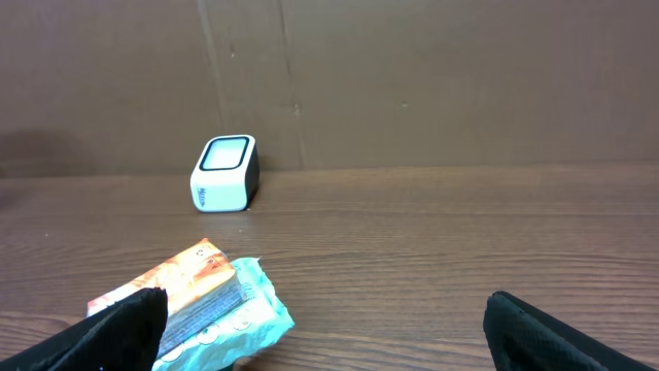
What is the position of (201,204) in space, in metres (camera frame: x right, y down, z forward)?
(-0.198, 0.032, 0.526)

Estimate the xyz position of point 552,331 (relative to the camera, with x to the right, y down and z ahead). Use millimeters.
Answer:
(47, 31, 69)

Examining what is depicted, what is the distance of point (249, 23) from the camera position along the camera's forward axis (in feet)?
1.813

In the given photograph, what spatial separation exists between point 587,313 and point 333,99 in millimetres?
449

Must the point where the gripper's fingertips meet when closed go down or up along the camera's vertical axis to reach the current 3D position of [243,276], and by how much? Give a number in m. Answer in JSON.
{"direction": "down", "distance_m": 0.027}

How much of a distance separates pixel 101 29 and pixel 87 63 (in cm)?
8.0

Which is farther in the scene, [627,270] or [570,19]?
[570,19]

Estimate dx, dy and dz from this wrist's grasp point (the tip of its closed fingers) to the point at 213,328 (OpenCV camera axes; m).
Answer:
(-0.063, 0.045, 0.090)

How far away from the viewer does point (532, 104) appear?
0.528 m

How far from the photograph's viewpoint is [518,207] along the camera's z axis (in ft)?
1.493

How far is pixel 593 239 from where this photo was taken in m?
0.380

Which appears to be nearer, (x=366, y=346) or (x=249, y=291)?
(x=249, y=291)

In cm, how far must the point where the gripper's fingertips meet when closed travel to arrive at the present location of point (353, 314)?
24.4

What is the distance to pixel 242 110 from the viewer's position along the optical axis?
0.624 meters

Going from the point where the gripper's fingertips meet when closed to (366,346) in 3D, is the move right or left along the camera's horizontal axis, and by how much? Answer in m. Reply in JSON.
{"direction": "right", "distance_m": 0.034}

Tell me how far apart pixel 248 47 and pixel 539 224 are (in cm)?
51.5

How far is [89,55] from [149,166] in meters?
0.238

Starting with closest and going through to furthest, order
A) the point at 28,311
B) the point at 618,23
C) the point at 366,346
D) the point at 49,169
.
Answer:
the point at 366,346, the point at 28,311, the point at 618,23, the point at 49,169

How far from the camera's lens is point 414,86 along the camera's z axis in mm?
549

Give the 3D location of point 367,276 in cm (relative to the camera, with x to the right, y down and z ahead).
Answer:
(4.4, 10.1, 36.5)

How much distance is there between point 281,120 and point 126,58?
1.039 feet

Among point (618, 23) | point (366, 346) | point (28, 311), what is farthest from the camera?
point (618, 23)

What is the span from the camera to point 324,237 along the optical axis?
1.443 ft

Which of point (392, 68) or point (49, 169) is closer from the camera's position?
point (392, 68)

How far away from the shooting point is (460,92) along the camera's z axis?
540mm

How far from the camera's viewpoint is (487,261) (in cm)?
36.7

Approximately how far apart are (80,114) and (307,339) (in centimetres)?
70.1
